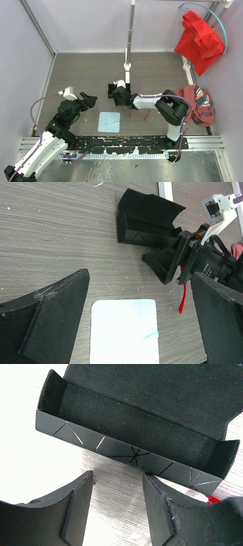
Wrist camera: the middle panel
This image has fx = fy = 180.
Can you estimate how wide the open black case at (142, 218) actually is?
0.100m
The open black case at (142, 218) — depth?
0.375m
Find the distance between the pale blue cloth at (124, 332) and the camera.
0.308m
